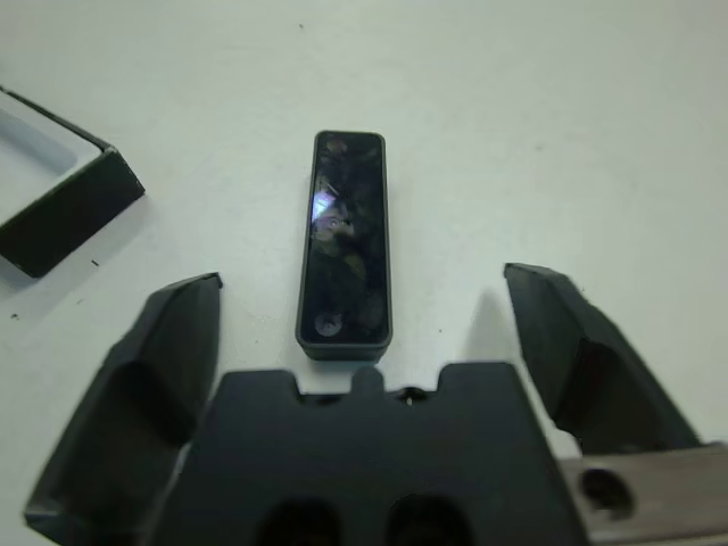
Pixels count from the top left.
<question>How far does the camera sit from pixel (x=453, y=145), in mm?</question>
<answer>163</answer>
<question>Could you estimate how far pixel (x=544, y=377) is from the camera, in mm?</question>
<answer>88</answer>
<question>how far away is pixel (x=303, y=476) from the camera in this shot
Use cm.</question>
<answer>4.6</answer>
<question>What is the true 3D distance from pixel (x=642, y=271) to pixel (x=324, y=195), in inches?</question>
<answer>5.1</answer>
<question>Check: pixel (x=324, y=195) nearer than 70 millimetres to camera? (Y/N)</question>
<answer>N</answer>
